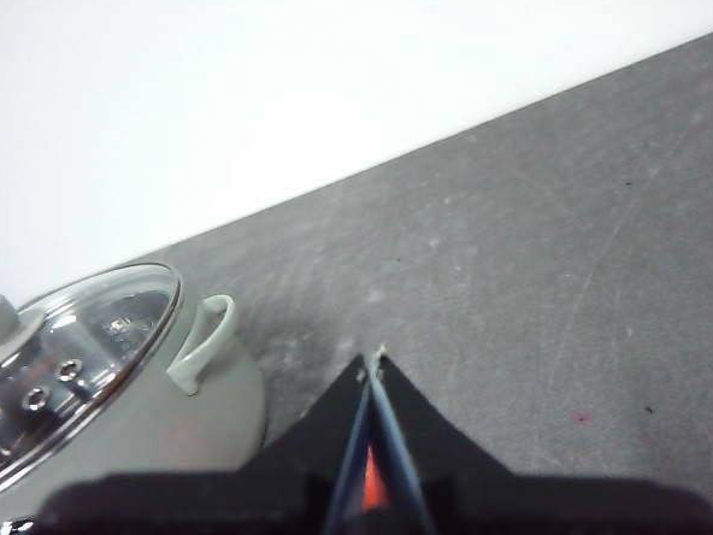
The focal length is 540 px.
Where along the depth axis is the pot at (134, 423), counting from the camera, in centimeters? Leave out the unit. 31.7
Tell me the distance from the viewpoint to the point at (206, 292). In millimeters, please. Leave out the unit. 709
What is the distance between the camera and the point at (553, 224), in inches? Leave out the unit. 19.1
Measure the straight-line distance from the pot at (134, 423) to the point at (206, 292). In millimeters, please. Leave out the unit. 401
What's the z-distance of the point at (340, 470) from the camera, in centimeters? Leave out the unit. 8.1
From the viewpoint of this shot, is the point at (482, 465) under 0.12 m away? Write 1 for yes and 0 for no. 1
